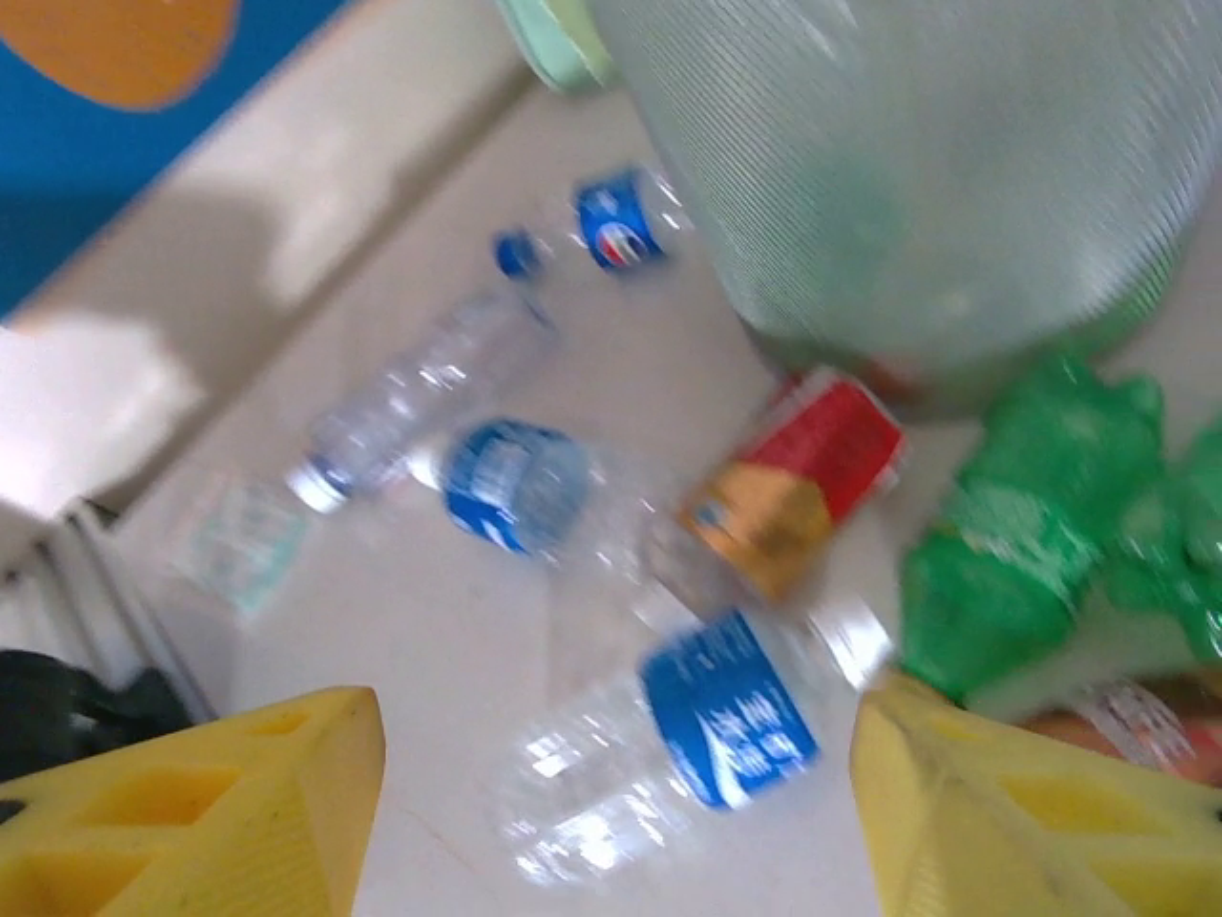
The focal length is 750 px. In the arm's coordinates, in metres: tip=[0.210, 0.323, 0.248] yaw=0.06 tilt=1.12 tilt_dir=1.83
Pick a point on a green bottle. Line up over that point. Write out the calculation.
Green bottle: at (995, 577)
Spot straight below the gripper: (847, 894)
Offset right in the picture ≈ 0.070 m
Offset up in the picture ≈ 0.088 m
Picture right, in the arm's axes = (cos(yaw), sin(yaw)) = (cos(0.06), sin(0.06)) = (0.998, 0.060)
Picture up, in the arm's axes = (-sin(yaw), cos(yaw)) = (-0.060, 0.998)
Move = offset right × picture right + offset up × picture up = 0.070 × (0.998, 0.060) + 0.088 × (-0.060, 0.998) = (0.065, 0.092) m
New position = tip + move = (0.210, 0.323) + (0.065, 0.092) = (0.275, 0.415) m
Length of the move = √(0.065² + 0.092²) = 0.113 m
Lined up before moving (within 0.02 m)? 0.113 ≥ 0.02, so no
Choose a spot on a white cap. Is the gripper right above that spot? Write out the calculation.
White cap: at (308, 482)
Spot straight below the gripper: (847, 894)
Offset right in the picture ≈ -0.271 m
Offset up in the picture ≈ 0.217 m
Picture right, in the arm's axes = (cos(yaw), sin(yaw)) = (cos(0.06), sin(0.06)) = (0.998, 0.060)
Picture up, in the arm's axes = (-sin(yaw), cos(yaw)) = (-0.060, 0.998)
Move = offset right × picture right + offset up × picture up = -0.271 × (0.998, 0.060) + 0.217 × (-0.060, 0.998) = (-0.283, 0.200) m
New position = tip + move = (0.210, 0.323) + (-0.283, 0.200) = (-0.073, 0.523) m
Length of the move = √((-0.283)² + 0.200²) = 0.347 m
Lined up (within 0.02 m)? 0.347 ≥ 0.02, so no
